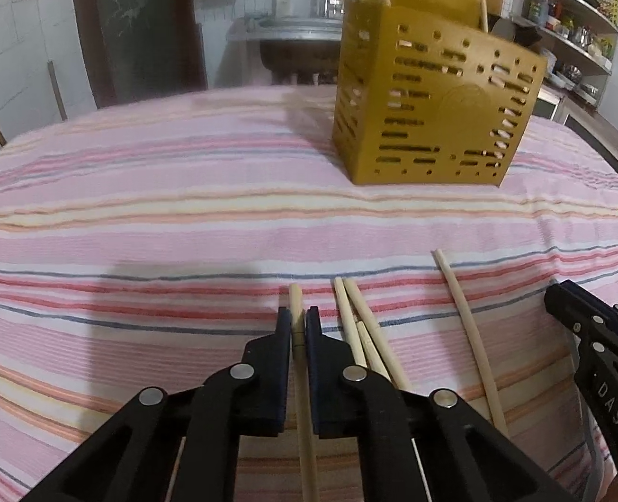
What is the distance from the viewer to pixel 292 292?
140mm

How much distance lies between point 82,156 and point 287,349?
27.9 cm

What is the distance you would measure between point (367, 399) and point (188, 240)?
135 mm

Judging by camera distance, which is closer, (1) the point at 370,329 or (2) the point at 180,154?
(1) the point at 370,329

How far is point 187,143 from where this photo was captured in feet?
0.74

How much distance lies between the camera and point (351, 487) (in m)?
0.09

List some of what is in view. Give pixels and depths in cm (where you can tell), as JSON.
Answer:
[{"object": "striped pink tablecloth", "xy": [156, 227], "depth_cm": 16.5}, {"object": "pale wooden chopstick", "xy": [303, 398]}]

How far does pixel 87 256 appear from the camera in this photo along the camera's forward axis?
0.15 m

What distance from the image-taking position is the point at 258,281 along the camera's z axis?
0.487 feet

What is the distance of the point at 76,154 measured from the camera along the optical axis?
0.22 metres

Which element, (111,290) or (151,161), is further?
(151,161)

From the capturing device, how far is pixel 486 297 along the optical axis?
0.484 ft

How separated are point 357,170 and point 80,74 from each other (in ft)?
5.57

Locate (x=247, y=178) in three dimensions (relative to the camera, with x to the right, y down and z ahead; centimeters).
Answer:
(-4.3, -5.1, 19.8)

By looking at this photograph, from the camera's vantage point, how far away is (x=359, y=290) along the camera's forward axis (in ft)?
0.49

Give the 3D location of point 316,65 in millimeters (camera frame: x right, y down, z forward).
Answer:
(30, -621, 842)

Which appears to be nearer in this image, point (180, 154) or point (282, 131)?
point (180, 154)

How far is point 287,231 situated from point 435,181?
0.13 m
